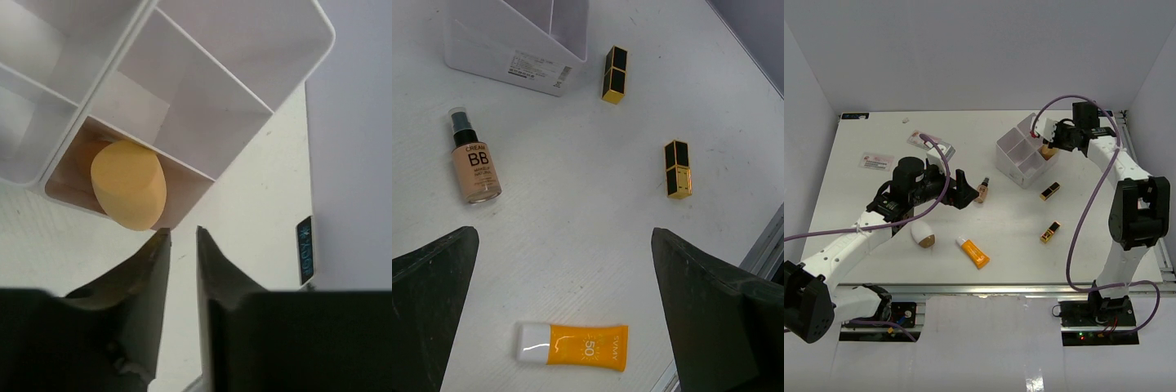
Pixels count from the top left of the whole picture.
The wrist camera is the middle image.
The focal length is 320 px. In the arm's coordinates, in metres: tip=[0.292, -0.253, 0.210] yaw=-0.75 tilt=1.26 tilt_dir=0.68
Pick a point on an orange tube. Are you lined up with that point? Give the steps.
Orange tube: pixel (572, 347)
Going straight down, the gripper lands at: (497, 276)
Error right in the picture ~ 0.073 m
Error up in the picture ~ -0.064 m
Picture right, in the arm's axes = (cos(yaw), sin(yaw)) = (cos(-0.75), sin(-0.75)) = (0.732, -0.682)
Picture up, in the arm's axes = (-sin(yaw), cos(yaw)) = (0.682, 0.732)
Move = error right * picture right + error up * picture up = 0.073 * (0.732, -0.682) + (-0.064) * (0.682, 0.732) = (0.010, -0.097) m
Goal = tip + move = (0.292, -0.253) + (0.010, -0.097) = (0.302, -0.350) m
Distance to move = sqrt(0.010**2 + (-0.097)**2) = 0.098 m
Lined up (within 0.02 m)? 0.098 >= 0.02, so no
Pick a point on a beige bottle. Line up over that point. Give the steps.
Beige bottle: pixel (471, 163)
Going straight down, the gripper lands at: (497, 276)
Error right in the picture ~ -0.039 m
Error up in the picture ~ 0.099 m
Picture right, in the arm's axes = (cos(yaw), sin(yaw)) = (cos(-0.75), sin(-0.75)) = (0.732, -0.682)
Picture up, in the arm's axes = (-sin(yaw), cos(yaw)) = (0.682, 0.732)
Move = error right * picture right + error up * picture up = -0.039 * (0.732, -0.682) + 0.099 * (0.682, 0.732) = (0.039, 0.099) m
Goal = tip + move = (0.292, -0.253) + (0.039, 0.099) = (0.331, -0.154) m
Distance to move = sqrt(0.039**2 + 0.099**2) = 0.106 m
Lined up already (within 0.02 m)? 0.106 >= 0.02, so no
